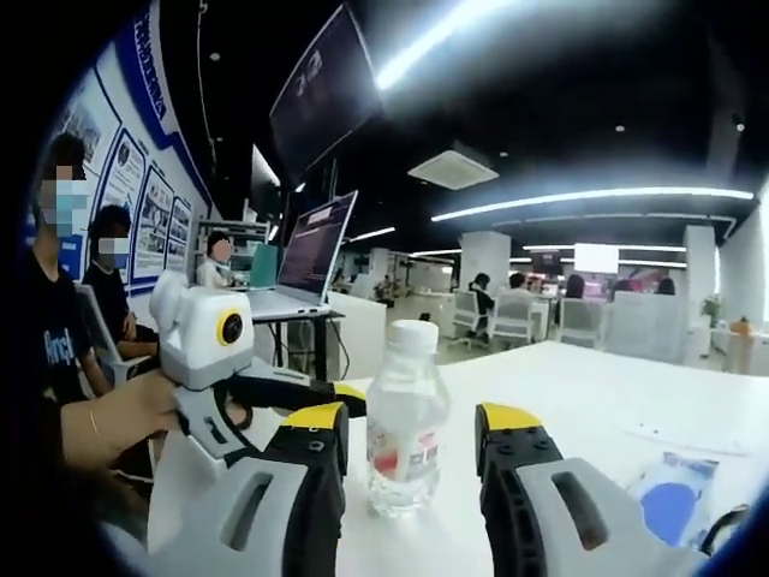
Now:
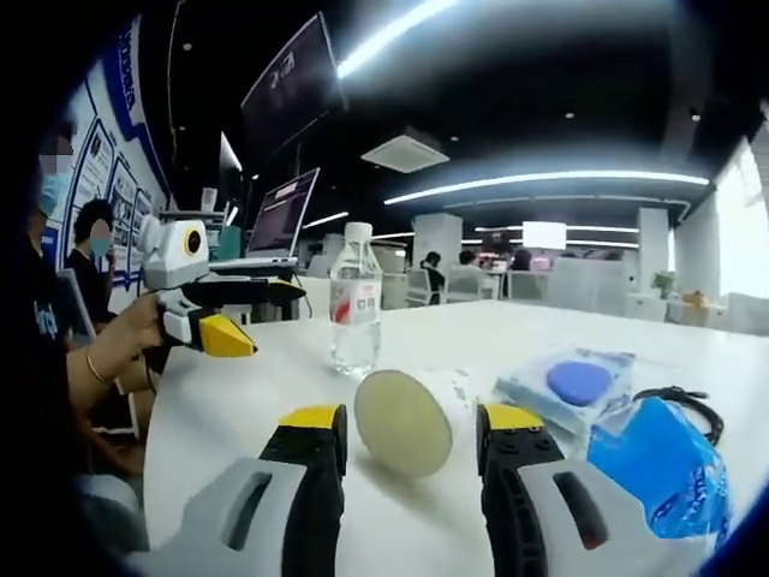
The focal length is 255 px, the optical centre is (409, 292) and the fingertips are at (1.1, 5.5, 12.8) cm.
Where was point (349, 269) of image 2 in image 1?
[400, 396]
